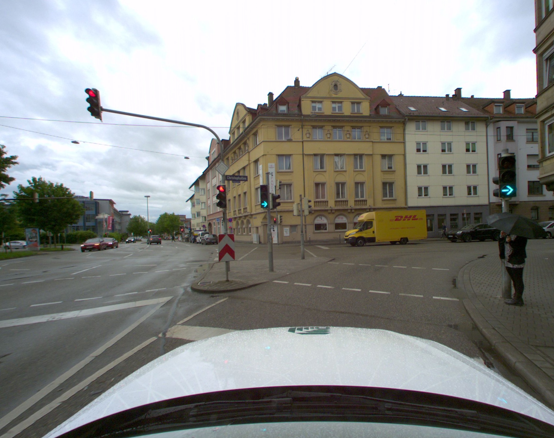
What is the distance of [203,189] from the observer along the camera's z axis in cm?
5969

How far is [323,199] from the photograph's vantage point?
93.3ft

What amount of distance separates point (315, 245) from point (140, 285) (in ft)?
58.5

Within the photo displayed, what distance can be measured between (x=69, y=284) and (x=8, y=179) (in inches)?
852

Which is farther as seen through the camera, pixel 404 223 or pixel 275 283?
pixel 404 223

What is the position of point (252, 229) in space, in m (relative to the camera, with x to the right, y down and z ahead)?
(-2.75, 1.32, 32.30)

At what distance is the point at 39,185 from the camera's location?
40.7 m

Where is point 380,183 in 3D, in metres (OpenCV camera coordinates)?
(12.10, -3.99, 28.55)

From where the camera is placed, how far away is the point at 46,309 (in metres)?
5.83

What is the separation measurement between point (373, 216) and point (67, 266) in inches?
774

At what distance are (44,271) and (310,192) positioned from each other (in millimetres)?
21649

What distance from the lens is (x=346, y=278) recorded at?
7.67 meters

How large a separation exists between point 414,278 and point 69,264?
17.3 m

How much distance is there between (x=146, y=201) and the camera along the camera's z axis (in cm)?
5938

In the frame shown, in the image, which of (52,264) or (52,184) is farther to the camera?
(52,184)

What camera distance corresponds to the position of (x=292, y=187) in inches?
1129

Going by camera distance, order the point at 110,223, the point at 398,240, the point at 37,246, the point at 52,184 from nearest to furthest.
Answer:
the point at 398,240 → the point at 37,246 → the point at 52,184 → the point at 110,223

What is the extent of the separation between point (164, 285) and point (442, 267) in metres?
9.51

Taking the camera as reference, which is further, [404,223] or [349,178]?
[349,178]

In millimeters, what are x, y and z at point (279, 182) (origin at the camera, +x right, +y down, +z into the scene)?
(356, -3156, 23119)

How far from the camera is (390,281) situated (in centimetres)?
695

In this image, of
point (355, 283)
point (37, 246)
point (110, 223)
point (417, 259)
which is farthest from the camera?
point (110, 223)

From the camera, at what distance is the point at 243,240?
35.6 meters
